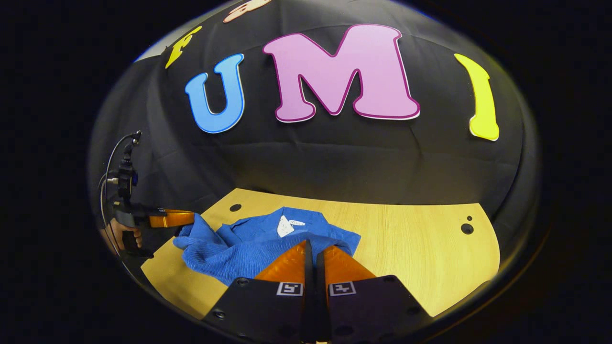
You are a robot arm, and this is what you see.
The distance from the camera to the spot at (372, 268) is 27cm.
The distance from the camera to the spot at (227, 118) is 44cm.
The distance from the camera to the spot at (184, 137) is 59cm.
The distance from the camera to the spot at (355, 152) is 39cm.
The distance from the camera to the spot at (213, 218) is 55cm.
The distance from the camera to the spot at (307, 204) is 57cm.
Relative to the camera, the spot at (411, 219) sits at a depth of 38cm.
